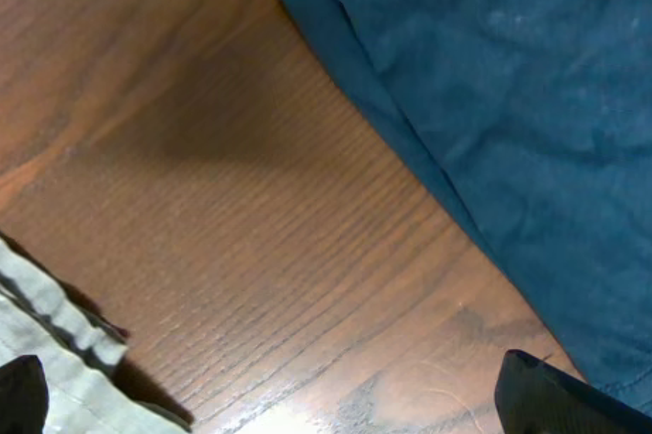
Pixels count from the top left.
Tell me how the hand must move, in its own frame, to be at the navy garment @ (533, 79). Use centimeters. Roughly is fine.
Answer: 13 to the right, then 4 up, then 17 forward
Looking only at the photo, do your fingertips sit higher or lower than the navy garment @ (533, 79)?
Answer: lower
